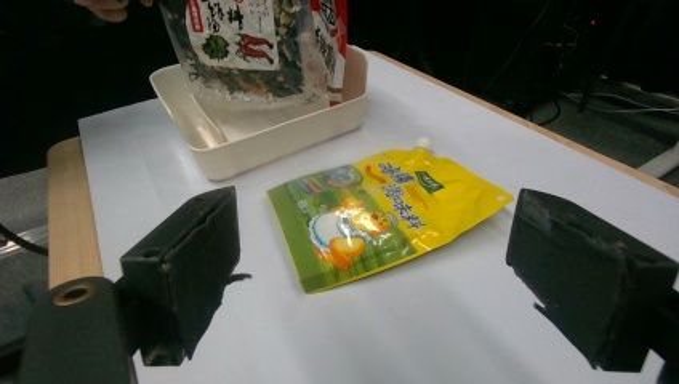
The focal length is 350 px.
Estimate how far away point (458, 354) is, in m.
0.239
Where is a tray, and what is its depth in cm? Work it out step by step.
Pixel: (290, 132)
Endpoints: (176, 124), (366, 105)
Size in pixels = √((366 − 176)² + (124 − 105)²) = 191 px
Real size ≈ 23.9 cm
Depth = focal length × real size ÷ size in pixels = 350 × 23.9 ÷ 191 = 43.8 cm
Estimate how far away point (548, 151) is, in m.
0.408
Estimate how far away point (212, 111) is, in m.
0.436
